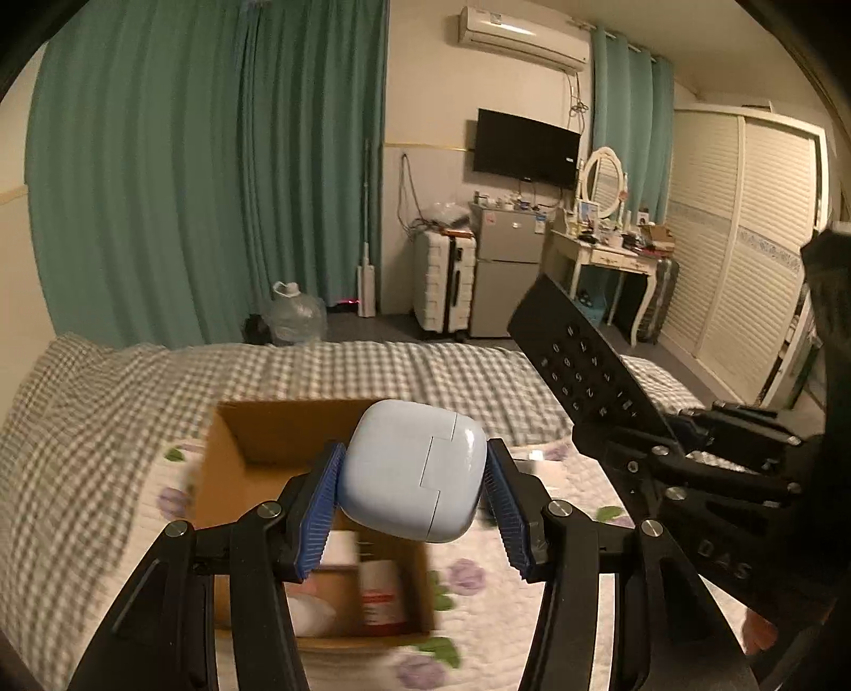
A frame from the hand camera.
Which side edge of the image, left or right, would the remote reach first if pushed sideways along the shortest route out?
1) right
2) left
Answer: 1
Rotate the picture 90 degrees anticlockwise: which edge, top or bottom, is the remote now closer to?
1) bottom
2) top
Answer: 2
